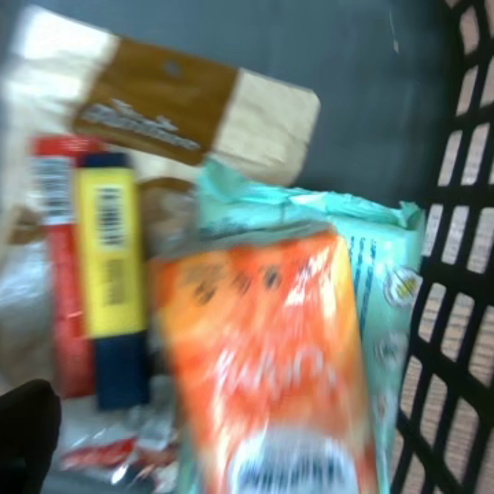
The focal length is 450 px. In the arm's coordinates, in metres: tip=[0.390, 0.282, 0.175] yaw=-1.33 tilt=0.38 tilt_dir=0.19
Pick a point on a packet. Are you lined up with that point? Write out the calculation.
Packet: pixel (255, 301)
Where the gripper would land: (284, 371)
Error right in the image ≈ -0.008 m
Error up in the image ≈ 0.018 m
Image right, in the arm's axes = (cos(yaw), sin(yaw)) = (cos(-1.33), sin(-1.33)) = (0.238, -0.971)
Image up, in the arm's axes = (-sin(yaw), cos(yaw)) = (0.971, 0.238)
Move = error right × image right + error up × image up = -0.008 × (0.238, -0.971) + 0.018 × (0.971, 0.238) = (0.016, 0.012) m
New position = tip + move = (0.390, 0.282) + (0.016, 0.012) = (0.406, 0.294) m
Distance to move = √(0.016² + 0.012²) = 0.02000 m
Lined up (within 0.02 m)? 0.02000 ≥ 0.02, so no
